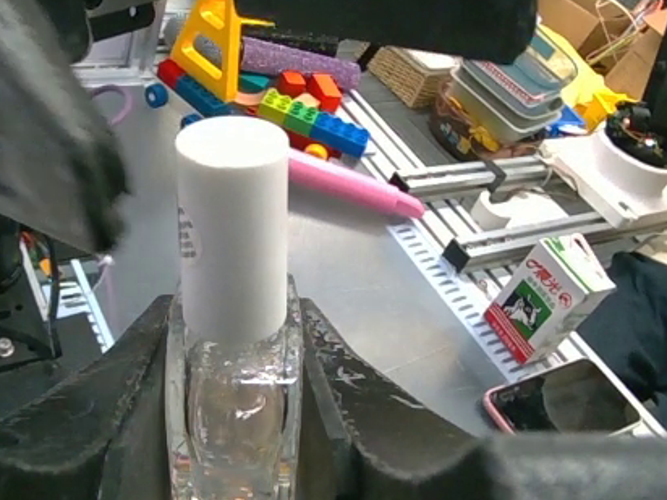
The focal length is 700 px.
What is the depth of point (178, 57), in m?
0.786
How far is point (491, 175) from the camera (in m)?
0.855
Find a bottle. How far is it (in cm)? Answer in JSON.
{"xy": [233, 340], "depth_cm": 10.2}
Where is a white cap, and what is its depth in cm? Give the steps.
Position in the image: (229, 146)
Opposite edges: (231, 117), (231, 343)
Apparent span = 343 - 117 = 226 px
True span ≈ 3.2 cm
Distance = focal length * true span / apparent span = 700 * 3.2 / 226 = 9.9 cm
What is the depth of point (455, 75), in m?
2.510
